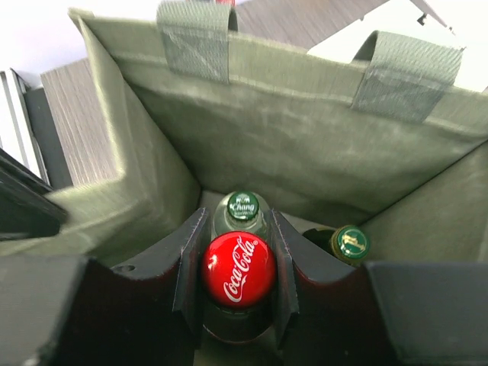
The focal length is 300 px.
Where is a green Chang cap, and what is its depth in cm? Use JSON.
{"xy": [242, 205], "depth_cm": 25.0}
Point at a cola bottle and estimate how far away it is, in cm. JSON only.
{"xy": [238, 263], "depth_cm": 9.9}
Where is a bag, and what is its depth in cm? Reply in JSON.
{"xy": [370, 142], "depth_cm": 18.8}
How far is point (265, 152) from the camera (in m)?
0.242
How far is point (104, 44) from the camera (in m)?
0.165
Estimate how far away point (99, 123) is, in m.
0.468
